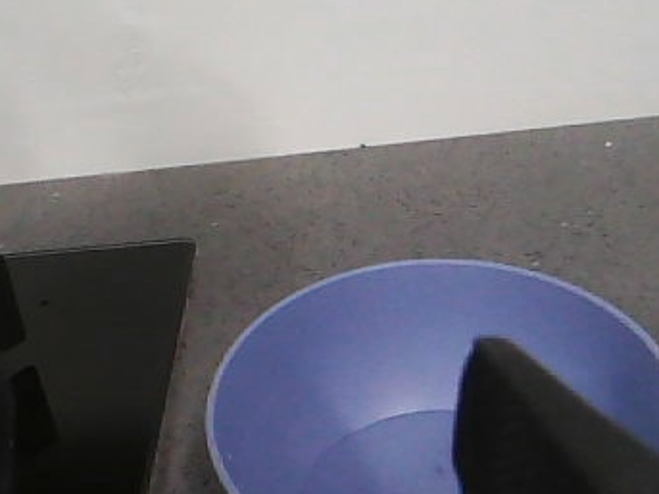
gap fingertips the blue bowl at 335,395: 27.0 centimeters
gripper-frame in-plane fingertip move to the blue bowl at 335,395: right: 4.0 centimeters, down: 15.1 centimeters
